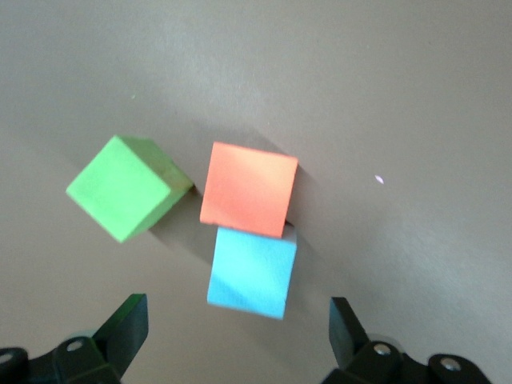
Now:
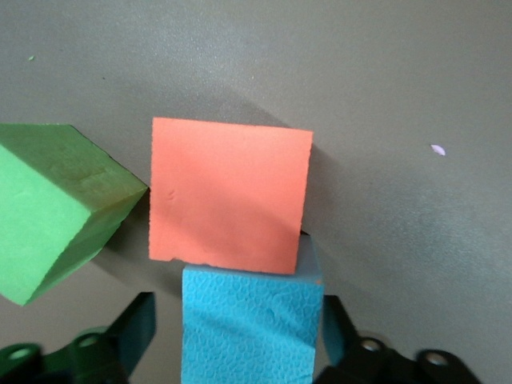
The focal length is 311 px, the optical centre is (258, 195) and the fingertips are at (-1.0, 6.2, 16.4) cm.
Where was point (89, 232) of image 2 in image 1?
[164, 203]
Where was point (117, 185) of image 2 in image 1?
[178, 178]
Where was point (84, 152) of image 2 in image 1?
[160, 157]
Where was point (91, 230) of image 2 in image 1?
[165, 202]
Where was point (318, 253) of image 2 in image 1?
[298, 237]
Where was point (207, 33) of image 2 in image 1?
[244, 94]
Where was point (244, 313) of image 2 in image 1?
[251, 257]
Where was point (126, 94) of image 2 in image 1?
[189, 125]
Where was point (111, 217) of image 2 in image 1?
[173, 198]
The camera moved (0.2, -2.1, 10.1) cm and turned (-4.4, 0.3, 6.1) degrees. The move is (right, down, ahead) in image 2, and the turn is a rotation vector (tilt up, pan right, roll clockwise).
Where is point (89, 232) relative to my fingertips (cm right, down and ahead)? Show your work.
In image 1: (164, 203)
Lens distortion: small
With the camera's turn undone = (164, 203) rotated by (4.4, -0.3, -6.1) degrees = (162, 189)
Shift in x = 162 − 89 = 73 px
Pixels from centre = 162 − 258 = -96 px
Depth = (focal length × move right − pixels from centre × move ahead) / shift = (311 × 0.2 − (-96) × 10.1) / 73 = (62.2 − (-969.6)) / 73 = 1031.8 / 73 = 14.1 cm
Right of the camera = (x − centre x) × depth / focal length = (89 − 258) × 14.1 / 311 = -7.7 cm
Down from the camera = (y − centre y) × depth / focal length = (232 − 195) × 14.1 / 311 = 1.7 cm
Offset = (right, down, depth) − fingertips = (-7.7, 1.7, 14.1) − (-1.0, 6.2, 16.4) = (-6.7, -4.5, -2.3) cm
Between the fingers? no
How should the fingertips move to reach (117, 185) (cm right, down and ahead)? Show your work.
In image 1: (178, 178)
Lens distortion: small
With the camera's turn undone = (178, 178) rotated by (4.4, -0.3, -6.1) degrees = (173, 163)
Shift in x = 173 − 117 = 56 px
Pixels from centre = 173 − 258 = -85 px
Depth = (focal length × move right − pixels from centre × move ahead) / shift = (311 × 0.2 − (-85) × 10.1) / 56 = (62.2 − (-858.5)) / 56 = 920.7 / 56 = 16.4 cm
Right of the camera = (x − centre x) × depth / focal length = (117 − 258) × 16.4 / 311 = -7.4 cm
Down from the camera = (y − centre y) × depth / focal length = (185 − 195) × 16.4 / 311 = -0.5 cm
Offset = (right, down, depth) − fingertips = (-7.4, -0.5, 16.4) − (-1.0, 6.2, 16.4) = (-6.4, -6.7, 0.0) cm
Between the fingers? no
